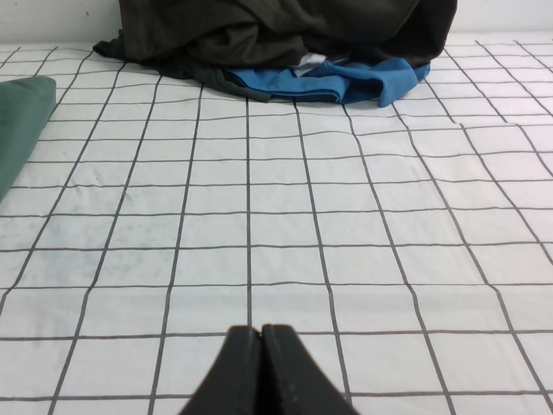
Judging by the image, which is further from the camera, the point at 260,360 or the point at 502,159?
the point at 502,159

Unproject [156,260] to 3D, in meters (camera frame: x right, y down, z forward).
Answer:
(-0.077, 0.034, 0.359)

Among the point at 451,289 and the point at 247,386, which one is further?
the point at 451,289

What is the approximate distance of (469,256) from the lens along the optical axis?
37.3 centimetres

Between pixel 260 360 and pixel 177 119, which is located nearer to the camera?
pixel 260 360

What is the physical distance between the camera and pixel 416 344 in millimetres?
308

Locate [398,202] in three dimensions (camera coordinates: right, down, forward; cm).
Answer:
(8.9, -0.3, 42.0)

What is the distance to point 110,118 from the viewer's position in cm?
53.5

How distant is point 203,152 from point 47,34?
15.08 inches

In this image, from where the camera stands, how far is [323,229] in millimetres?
391

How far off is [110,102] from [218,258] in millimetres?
279

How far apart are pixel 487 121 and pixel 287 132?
0.19 m

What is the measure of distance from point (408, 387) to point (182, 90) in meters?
0.41

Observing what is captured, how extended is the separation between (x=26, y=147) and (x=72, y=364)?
224 mm

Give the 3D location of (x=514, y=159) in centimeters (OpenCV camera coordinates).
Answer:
(19.5, -3.9, 47.9)

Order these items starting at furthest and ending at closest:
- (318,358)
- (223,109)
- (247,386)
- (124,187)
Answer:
(223,109) > (124,187) > (318,358) > (247,386)

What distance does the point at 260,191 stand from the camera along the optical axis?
431 mm

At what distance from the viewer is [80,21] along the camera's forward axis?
71.9 cm

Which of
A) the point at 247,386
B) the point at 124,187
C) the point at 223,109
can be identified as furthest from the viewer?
the point at 223,109

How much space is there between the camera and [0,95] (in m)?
0.47

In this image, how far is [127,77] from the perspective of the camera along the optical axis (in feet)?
2.02

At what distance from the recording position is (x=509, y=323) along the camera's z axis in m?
0.32

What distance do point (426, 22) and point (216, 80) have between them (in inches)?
8.72
